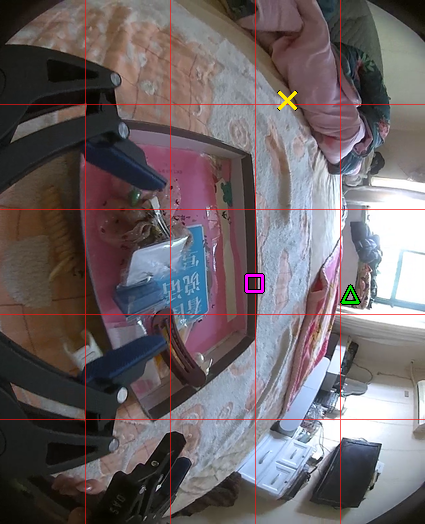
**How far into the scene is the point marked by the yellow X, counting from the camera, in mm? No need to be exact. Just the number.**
425

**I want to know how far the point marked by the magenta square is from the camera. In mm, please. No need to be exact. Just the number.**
311

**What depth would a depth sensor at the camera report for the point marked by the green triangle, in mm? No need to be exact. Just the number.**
2303

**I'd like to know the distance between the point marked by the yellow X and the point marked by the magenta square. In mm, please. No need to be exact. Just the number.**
542

